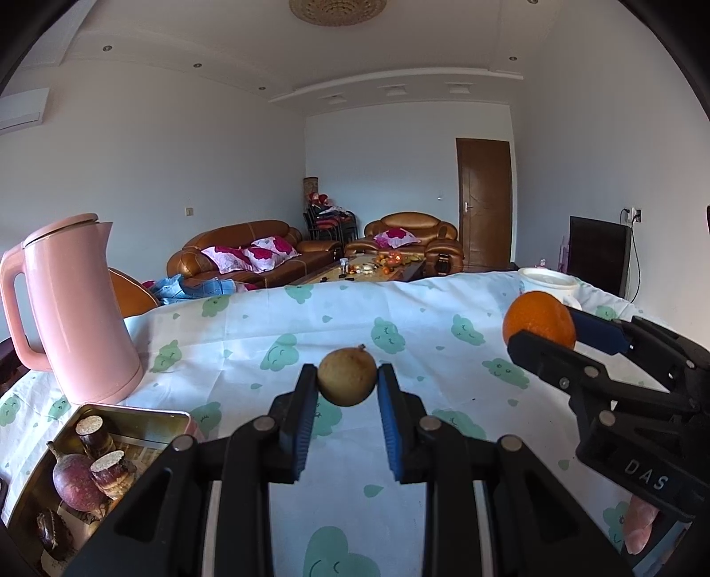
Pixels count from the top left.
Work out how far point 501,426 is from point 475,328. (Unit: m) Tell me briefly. From point 501,426 to point 475,328 it is 0.21m.
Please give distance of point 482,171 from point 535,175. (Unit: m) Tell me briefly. Point 535,175 lies at a distance from point 482,171 of about 0.99m.
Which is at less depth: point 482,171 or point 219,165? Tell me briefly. Comparing how far point 482,171 and point 219,165 are from the camera, the nearer is point 219,165.
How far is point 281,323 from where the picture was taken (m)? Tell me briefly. Looking through the camera, point 281,323 is about 0.37m away.
